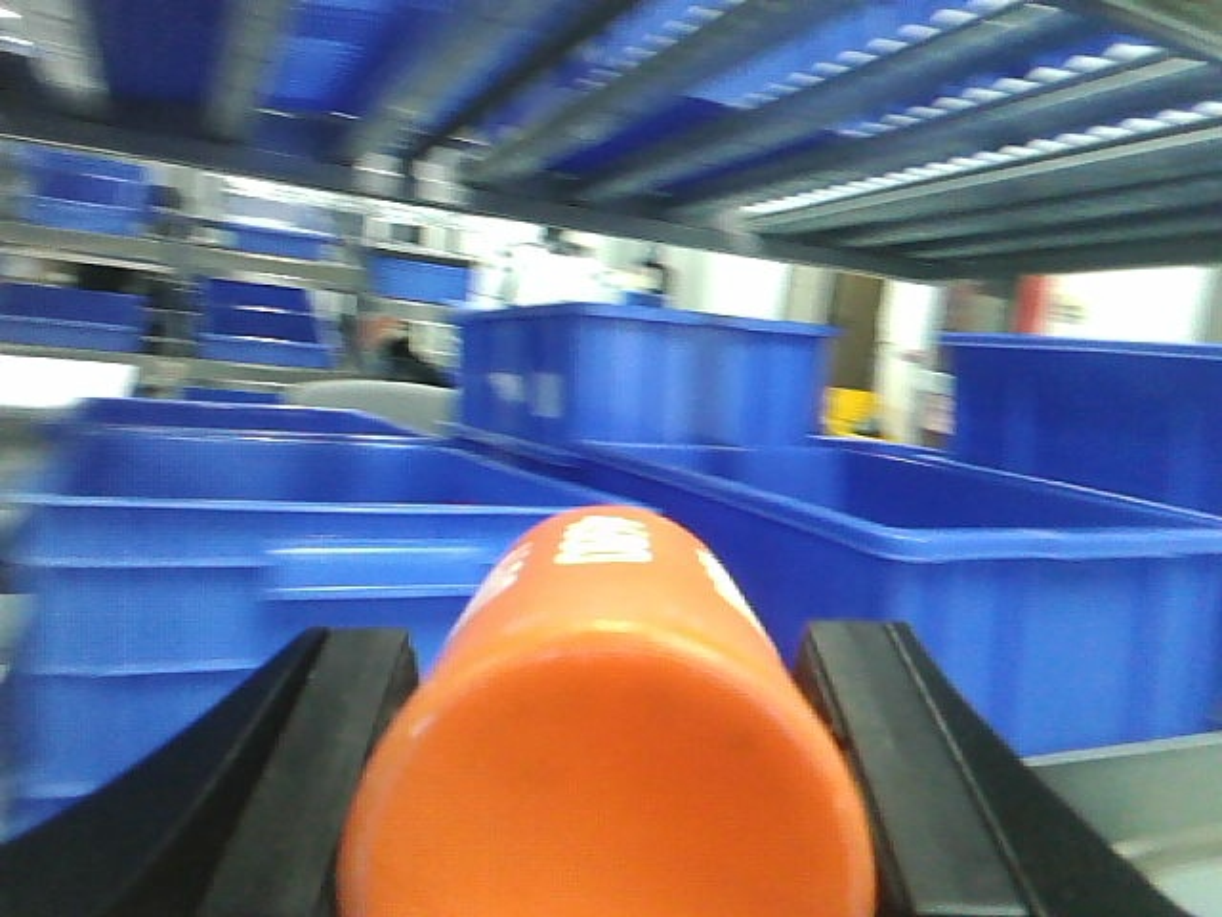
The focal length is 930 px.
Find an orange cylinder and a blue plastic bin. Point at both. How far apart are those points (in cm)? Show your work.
Orange cylinder: at (608, 753), depth ≈ 8.7 cm
Blue plastic bin: at (575, 371), depth ≈ 99.6 cm
Gap across the image ≈ 8.2 cm
Depth gap = 99.6 - 8.7 = 90.9 cm
Straight-line distance = √(gap across the image² + depth gap²) = √(8.2² + 90.9²) = 91.3 cm
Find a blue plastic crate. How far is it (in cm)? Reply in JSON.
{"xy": [1104, 415], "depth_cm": 95.7}
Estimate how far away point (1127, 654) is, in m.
0.632
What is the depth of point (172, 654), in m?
0.431
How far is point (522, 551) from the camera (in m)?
0.144
